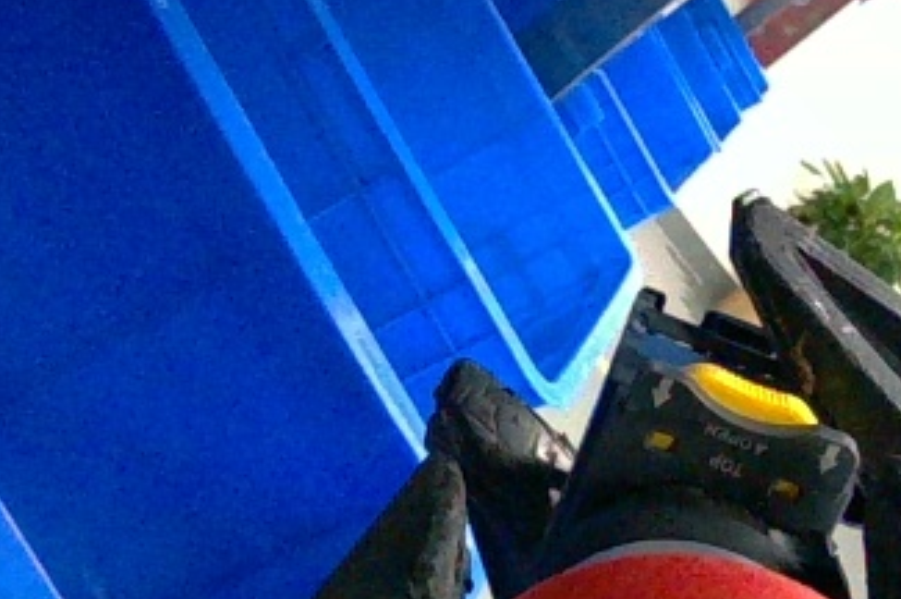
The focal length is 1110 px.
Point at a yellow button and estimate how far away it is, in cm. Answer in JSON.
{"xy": [727, 389], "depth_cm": 11.5}
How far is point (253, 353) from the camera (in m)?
0.41
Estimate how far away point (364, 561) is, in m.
0.08
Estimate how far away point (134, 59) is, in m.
0.39
